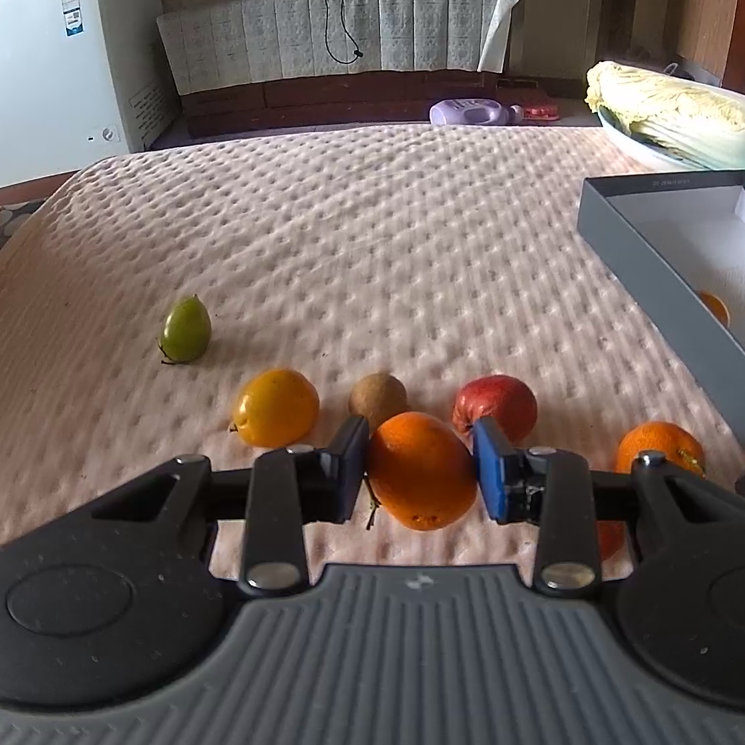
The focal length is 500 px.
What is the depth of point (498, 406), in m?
0.194
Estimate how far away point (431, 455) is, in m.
0.140
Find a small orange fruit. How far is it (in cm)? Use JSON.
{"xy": [421, 472], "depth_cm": 13.8}
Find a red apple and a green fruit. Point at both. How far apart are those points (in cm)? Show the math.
Red apple: at (498, 397), depth ~ 19.6 cm
Green fruit: at (187, 327), depth ~ 23.9 cm
Offset across the image ~ 15.4 cm
Depth offset = 23.9 - 19.6 = 4.3 cm
Total distance = sqrt(offset across the image**2 + depth offset**2) = sqrt(15.4**2 + 4.3**2) = 16.0 cm
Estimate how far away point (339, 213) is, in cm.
35.7
